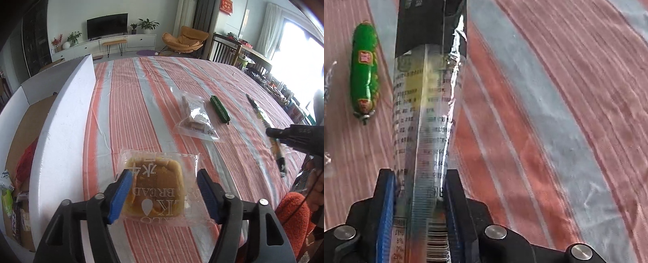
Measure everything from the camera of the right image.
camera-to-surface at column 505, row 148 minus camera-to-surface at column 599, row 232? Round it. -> 3 cm
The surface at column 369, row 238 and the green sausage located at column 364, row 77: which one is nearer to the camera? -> the surface at column 369, row 238
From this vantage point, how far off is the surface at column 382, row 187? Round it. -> 10 cm
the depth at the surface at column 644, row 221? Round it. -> 15 cm
